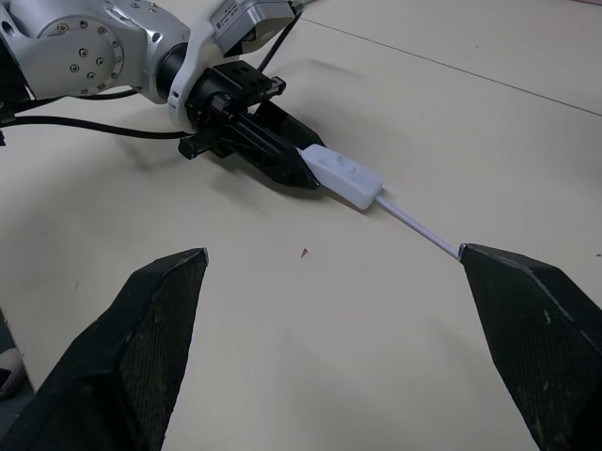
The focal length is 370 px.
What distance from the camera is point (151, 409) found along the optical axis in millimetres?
66

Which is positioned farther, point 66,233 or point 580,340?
point 66,233

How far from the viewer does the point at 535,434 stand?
0.228 ft

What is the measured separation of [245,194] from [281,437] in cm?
16.1

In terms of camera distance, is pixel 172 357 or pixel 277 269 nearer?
pixel 172 357

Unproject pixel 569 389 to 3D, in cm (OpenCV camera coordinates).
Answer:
(4.6, 2.7, 6.1)

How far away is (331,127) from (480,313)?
244 mm

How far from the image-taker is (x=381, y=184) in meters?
0.246

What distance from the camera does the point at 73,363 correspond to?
0.058m

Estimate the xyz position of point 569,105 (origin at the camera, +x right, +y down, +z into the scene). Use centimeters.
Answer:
(22.1, -9.7, 29.6)

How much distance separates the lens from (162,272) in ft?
0.250

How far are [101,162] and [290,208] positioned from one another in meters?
0.172

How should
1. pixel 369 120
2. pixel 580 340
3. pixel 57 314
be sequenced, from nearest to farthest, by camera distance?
pixel 580 340 < pixel 57 314 < pixel 369 120

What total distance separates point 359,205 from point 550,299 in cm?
18.0

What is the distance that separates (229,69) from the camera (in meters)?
0.259

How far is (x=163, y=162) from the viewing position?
0.981 ft

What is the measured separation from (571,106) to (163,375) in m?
0.360

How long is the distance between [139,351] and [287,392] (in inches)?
5.08

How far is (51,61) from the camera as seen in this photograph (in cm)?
22.3

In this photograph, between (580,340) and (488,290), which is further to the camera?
(488,290)

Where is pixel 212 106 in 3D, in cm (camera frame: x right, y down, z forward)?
(-5.7, -8.0, 24.9)

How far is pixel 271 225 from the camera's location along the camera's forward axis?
25.0cm

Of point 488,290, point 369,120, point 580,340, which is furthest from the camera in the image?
point 369,120
